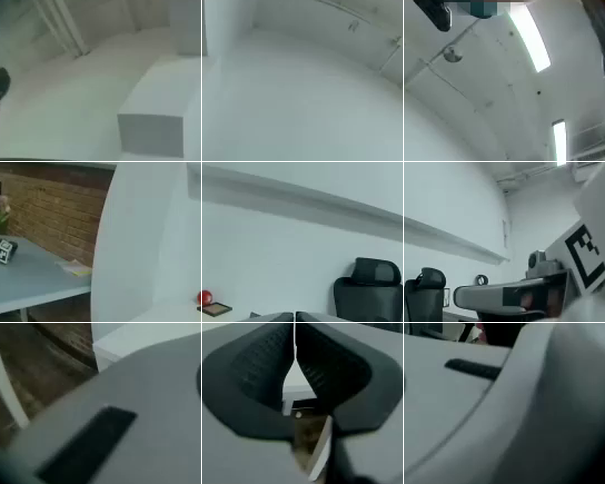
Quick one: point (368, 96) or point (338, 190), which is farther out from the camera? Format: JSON {"result": "point (368, 96)"}
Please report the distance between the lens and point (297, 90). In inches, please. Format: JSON {"result_in": 38.2}
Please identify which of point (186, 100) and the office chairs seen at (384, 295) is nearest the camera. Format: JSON {"result": "point (186, 100)"}
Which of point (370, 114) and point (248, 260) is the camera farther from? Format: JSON {"result": "point (370, 114)"}
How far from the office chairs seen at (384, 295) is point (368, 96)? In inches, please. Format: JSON {"result_in": 68.0}
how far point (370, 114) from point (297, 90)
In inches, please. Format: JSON {"result_in": 25.8}
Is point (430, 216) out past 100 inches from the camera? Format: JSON {"result": false}
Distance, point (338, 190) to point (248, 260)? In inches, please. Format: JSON {"result_in": 27.5}
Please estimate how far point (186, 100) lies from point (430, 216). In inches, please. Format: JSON {"result_in": 74.9}
